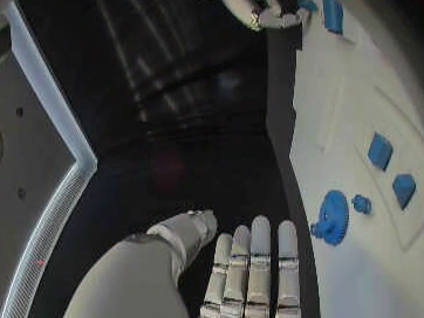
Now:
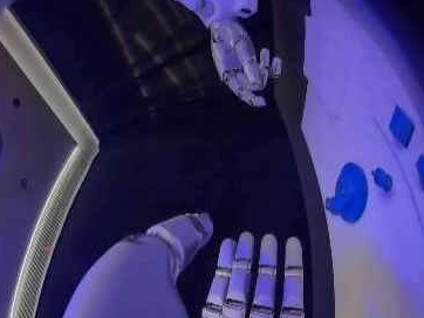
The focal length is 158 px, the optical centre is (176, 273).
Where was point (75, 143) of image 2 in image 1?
[74, 159]
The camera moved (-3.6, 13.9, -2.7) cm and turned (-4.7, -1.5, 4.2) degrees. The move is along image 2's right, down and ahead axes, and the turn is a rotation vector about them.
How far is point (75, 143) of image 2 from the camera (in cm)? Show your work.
In image 1: (74, 159)
Lens distortion: too large to triangulate
Estimated depth: about 128.0 cm
